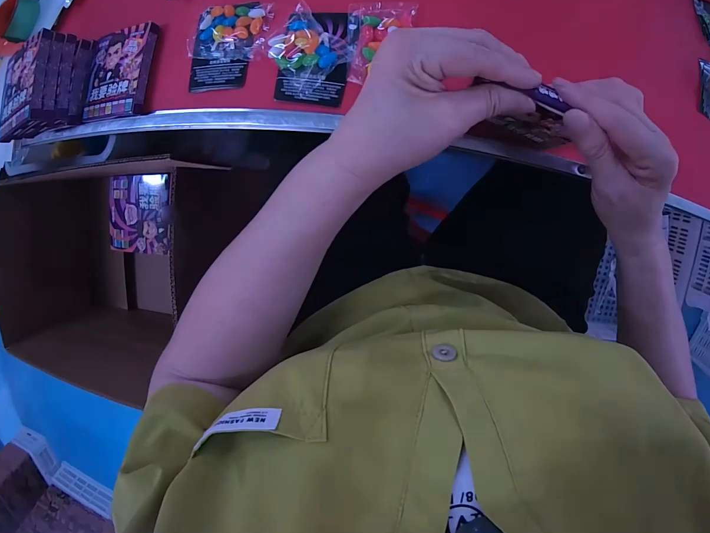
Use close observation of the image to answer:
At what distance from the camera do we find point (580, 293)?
0.425 metres

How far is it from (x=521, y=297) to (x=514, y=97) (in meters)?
0.191

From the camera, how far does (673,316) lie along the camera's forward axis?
203 millimetres

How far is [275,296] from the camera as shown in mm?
229

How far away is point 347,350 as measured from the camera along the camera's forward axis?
0.624 ft

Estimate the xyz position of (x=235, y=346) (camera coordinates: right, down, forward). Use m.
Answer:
(-0.079, 0.050, 0.222)

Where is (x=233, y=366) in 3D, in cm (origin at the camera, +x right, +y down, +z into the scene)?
(-8.2, 6.4, 22.4)

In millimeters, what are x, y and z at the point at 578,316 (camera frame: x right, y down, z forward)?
(286, 64, 400)

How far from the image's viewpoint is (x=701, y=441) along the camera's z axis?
0.365ft

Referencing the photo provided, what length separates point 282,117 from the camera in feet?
0.916

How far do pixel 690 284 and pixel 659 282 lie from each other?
846mm

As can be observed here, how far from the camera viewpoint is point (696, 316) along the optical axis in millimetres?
863

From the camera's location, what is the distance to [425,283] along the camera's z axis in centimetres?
29.2

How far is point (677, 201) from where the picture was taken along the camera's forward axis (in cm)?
24.5
